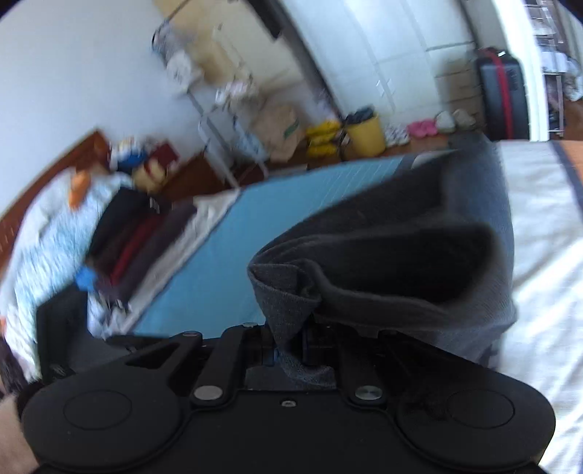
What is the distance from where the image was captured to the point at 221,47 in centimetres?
160.8

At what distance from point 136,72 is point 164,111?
39.4 cm

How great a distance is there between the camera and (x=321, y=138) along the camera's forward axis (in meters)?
1.734

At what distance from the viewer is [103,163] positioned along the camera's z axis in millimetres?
1259

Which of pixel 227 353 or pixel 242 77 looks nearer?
pixel 227 353

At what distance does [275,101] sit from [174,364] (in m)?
2.124

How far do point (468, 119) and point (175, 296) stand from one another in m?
1.736

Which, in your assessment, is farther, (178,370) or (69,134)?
(69,134)

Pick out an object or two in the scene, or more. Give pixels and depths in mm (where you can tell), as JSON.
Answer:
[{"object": "cluttered shelves", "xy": [226, 95], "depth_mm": 1301}, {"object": "bunched dark grey knit garment", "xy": [418, 263]}]

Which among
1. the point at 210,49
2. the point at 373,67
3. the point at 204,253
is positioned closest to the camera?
the point at 204,253

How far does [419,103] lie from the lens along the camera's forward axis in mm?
1424

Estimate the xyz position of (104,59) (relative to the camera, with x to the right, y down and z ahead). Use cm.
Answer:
(-125.4, -133.3, 117.1)

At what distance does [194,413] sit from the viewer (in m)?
0.050

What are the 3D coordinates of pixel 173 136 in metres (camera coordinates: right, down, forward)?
(-0.811, -0.839, 1.683)

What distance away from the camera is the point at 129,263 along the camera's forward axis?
1.908 feet

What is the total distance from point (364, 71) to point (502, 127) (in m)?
0.990

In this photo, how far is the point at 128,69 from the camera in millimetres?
1339

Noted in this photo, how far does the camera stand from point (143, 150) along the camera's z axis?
1.284 metres
